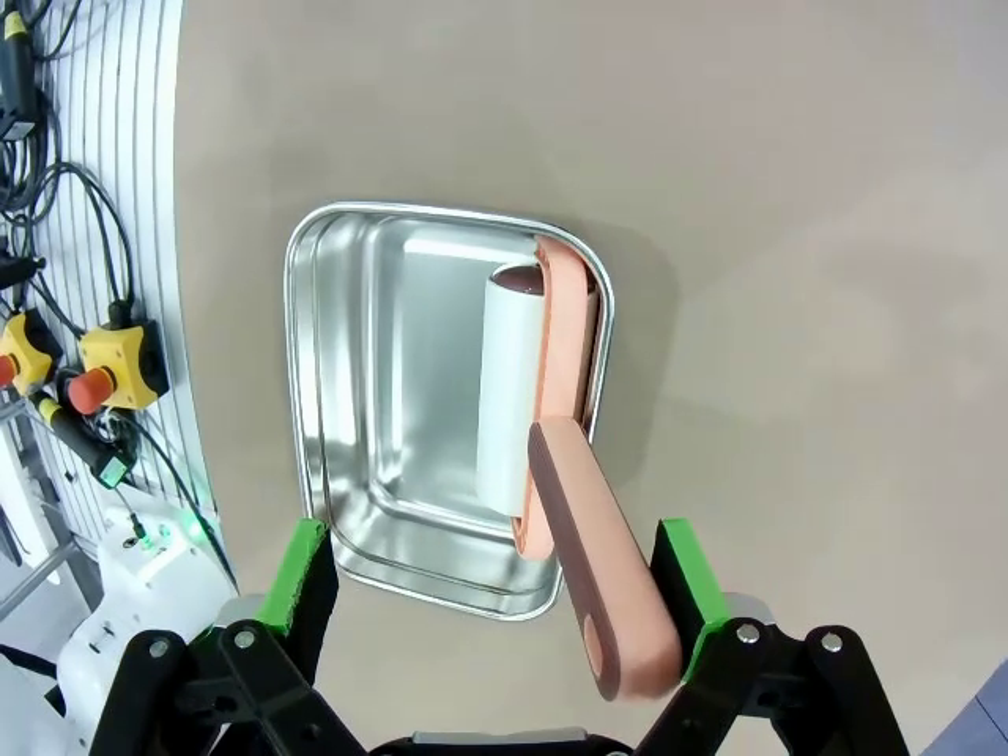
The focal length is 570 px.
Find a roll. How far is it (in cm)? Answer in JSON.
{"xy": [515, 303], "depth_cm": 20.5}
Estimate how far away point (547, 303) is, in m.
0.194
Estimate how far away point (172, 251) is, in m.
0.464
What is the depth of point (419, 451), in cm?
29.8
